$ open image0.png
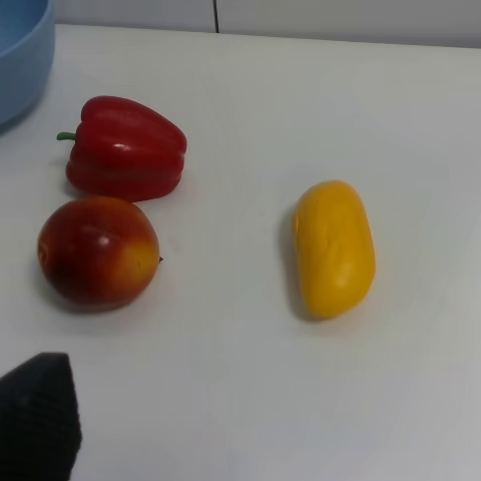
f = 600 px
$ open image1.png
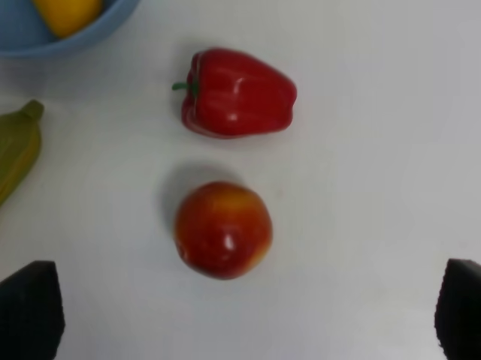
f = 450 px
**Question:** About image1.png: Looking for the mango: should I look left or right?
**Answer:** Left

